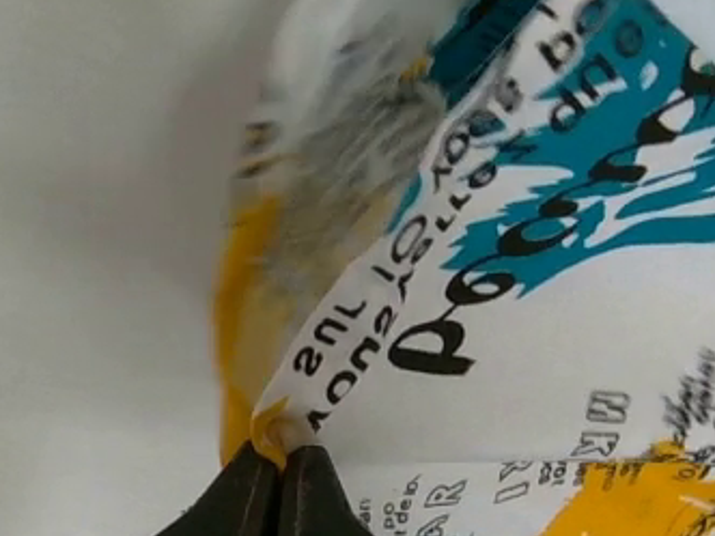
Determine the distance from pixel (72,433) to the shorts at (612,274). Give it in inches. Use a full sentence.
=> The real-world distance between pixel (72,433) and the shorts at (612,274) is approximately 5.7 inches.
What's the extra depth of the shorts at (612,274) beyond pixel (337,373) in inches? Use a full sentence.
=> The additional distance from the camera to the shorts at (612,274), beyond pixel (337,373), is 1.1 inches.
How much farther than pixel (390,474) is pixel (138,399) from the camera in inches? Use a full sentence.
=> The extra depth of pixel (138,399) over pixel (390,474) is 2.0 inches.
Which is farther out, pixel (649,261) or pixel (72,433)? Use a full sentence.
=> Ranking pixel (649,261) and pixel (72,433) by depth, the farther comes out as pixel (72,433).
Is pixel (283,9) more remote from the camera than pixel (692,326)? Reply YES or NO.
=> NO.
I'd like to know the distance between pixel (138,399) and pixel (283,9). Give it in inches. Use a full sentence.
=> Between pixel (138,399) and pixel (283,9), the distance is 4.3 inches.
